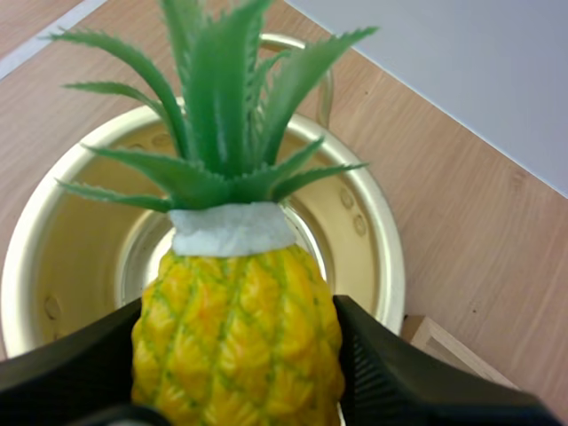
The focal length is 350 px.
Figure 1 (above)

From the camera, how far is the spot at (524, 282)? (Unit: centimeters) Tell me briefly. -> Roughly 23.1 cm from the viewpoint.
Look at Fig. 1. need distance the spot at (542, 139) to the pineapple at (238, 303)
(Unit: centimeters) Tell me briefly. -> About 28.9 cm, straight-line.
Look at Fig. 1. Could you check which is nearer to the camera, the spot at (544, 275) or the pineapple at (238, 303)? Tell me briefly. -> The pineapple at (238, 303) is nearer the lens.
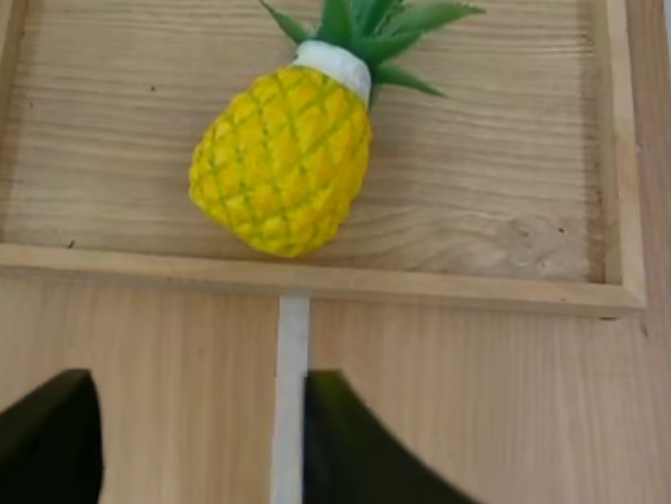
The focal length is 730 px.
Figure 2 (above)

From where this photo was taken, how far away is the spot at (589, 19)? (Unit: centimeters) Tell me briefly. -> 31.3 cm or so.
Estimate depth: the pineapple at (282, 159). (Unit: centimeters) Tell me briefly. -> Roughly 23.2 cm from the viewpoint.
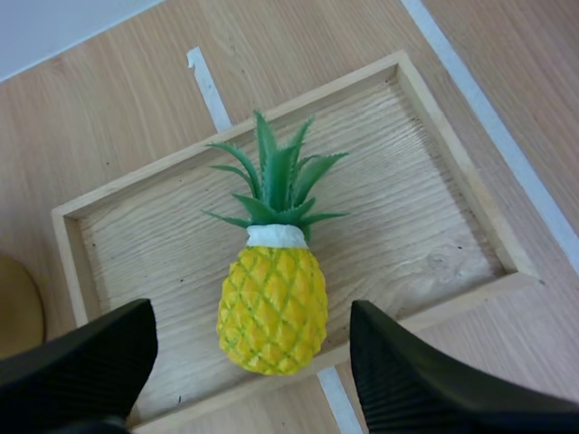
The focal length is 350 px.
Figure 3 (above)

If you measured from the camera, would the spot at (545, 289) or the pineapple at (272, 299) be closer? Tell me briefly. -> The pineapple at (272, 299), I think.
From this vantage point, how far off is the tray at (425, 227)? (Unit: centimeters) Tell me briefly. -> The depth is 21.3 cm.
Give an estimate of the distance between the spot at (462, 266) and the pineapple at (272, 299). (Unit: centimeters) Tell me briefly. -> Best guess: 11.8 cm.
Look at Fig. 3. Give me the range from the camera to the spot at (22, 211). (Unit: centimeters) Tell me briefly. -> The depth is 27.1 cm.
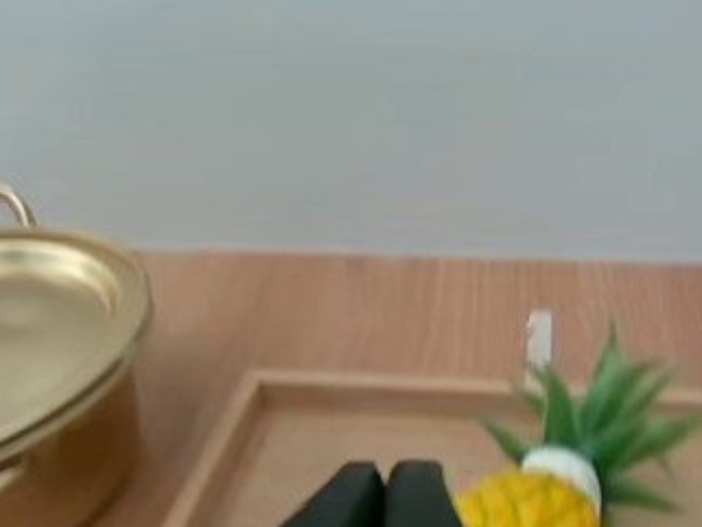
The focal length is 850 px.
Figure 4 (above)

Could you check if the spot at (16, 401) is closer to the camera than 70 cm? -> Yes
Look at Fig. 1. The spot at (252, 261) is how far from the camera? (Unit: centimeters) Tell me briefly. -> Its depth is about 8.5 cm.
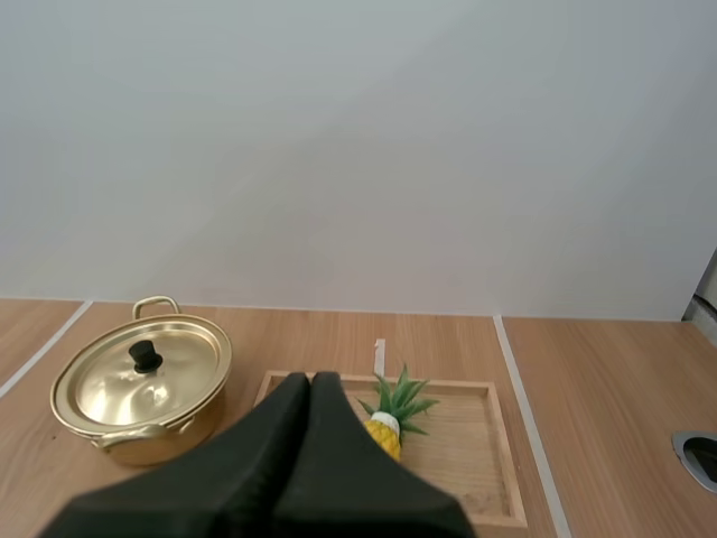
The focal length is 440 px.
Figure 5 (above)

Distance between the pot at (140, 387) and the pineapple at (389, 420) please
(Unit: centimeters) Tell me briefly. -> That's roughly 24.1 cm.
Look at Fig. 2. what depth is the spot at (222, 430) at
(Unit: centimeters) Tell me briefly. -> Maybe 27.8 cm.
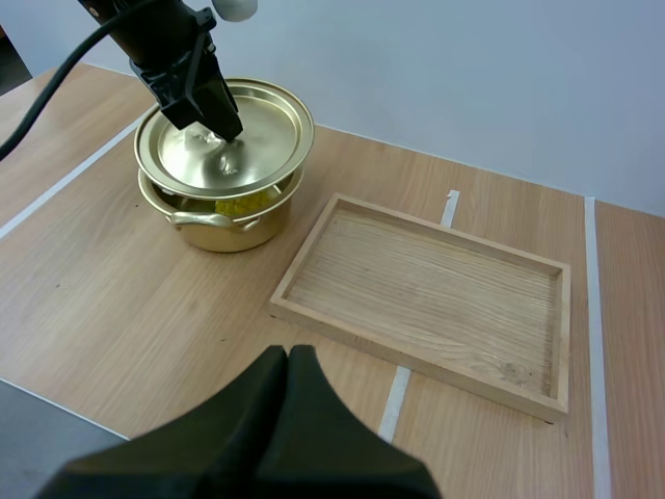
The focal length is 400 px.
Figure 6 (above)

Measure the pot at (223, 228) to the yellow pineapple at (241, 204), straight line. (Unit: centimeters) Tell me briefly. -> The distance is about 2.8 cm.
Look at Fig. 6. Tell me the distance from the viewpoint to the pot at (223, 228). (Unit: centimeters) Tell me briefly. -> Depth: 37.3 cm.
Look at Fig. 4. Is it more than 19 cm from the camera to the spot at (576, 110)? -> Yes
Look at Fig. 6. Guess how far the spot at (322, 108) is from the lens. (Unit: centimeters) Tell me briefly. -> Roughly 56.0 cm from the viewpoint.
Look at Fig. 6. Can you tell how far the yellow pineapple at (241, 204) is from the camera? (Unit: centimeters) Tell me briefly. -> The camera is 37.1 cm from the yellow pineapple at (241, 204).
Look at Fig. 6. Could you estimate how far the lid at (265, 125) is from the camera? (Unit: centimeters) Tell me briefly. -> The camera is 40.3 cm from the lid at (265, 125).
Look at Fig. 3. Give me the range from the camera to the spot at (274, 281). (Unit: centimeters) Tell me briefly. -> Roughly 16.4 cm from the viewpoint.
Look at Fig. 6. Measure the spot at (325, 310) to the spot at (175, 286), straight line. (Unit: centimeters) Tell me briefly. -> My estimate is 15.2 cm.
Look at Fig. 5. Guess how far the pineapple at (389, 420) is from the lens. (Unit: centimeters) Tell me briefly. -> 39.9 cm, roughly.
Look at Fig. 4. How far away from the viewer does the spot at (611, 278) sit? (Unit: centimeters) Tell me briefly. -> The spot at (611, 278) sits about 47.2 cm away.
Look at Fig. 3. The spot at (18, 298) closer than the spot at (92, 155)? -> Yes
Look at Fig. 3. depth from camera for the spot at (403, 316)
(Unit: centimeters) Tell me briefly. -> The camera is 20.5 cm from the spot at (403, 316).
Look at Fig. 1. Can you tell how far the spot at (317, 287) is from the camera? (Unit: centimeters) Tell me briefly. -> Looks like 9.3 cm.
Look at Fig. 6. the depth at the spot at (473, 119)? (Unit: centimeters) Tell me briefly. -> Depth: 49.2 cm.
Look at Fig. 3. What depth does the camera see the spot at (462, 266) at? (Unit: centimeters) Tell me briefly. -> I'd estimate 20.6 cm.
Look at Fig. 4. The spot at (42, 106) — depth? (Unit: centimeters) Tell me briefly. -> The spot at (42, 106) sits about 51.8 cm away.
